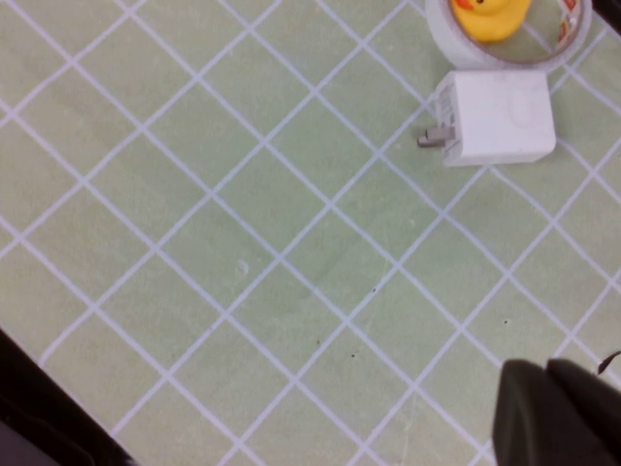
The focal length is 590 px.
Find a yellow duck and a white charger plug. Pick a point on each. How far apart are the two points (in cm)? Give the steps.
Yellow duck: pixel (490, 19), depth ≈ 31.9 cm
White charger plug: pixel (492, 114), depth ≈ 30.4 cm
Gap in the image plane ≈ 5.4 cm
Depth gap = 31.9 - 30.4 = 1.5 cm
Straight-line distance = √(gap in the image plane² + depth gap²) = √(5.4² + 1.5²) = 5.6 cm
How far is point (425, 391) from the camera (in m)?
0.304
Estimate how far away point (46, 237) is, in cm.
28.5
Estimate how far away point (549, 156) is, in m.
0.337
